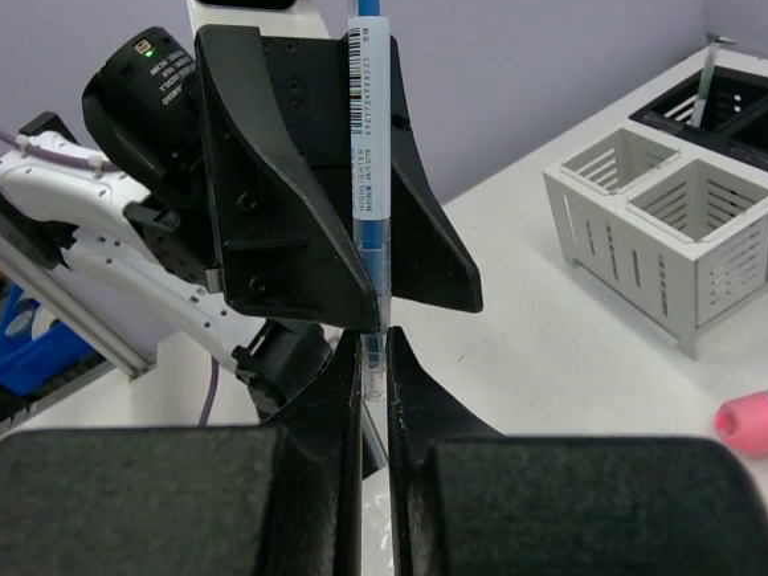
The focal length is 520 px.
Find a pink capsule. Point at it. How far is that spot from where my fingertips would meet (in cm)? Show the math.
Where the fingertips would meet: at (376, 329), depth ≈ 14.9 cm
Pink capsule: at (758, 421), depth ≈ 37.0 cm
Forward = object depth - fingertip depth = 37.0 - 14.9 = 22.1 cm
Right of the fingertips ≈ 27.3 cm
Down from the fingertips ≈ 9.4 cm
Total distance = √(forward² + right² + down²) = √(22.1² + 27.3² + 9.4²) = 36.4 cm
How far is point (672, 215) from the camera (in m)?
0.477
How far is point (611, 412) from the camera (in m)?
0.459
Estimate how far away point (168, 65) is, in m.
0.247
